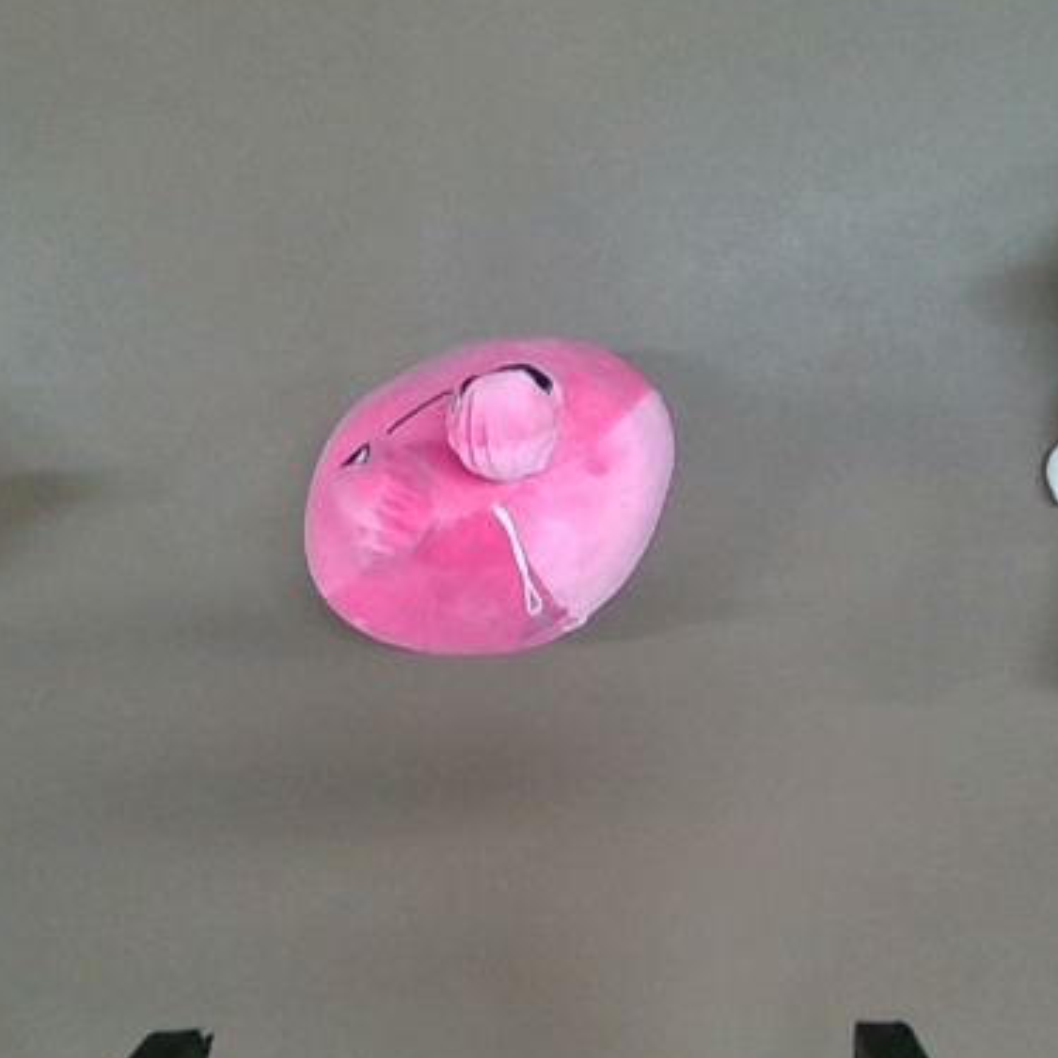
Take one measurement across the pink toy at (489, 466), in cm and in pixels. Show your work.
True size: about 14.4 cm
Edges: (489, 342), (489, 650)
Apparent size = 650 - 342 = 308 px
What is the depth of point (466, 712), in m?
0.64
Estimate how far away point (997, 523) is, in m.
0.60
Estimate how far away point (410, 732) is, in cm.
64.6
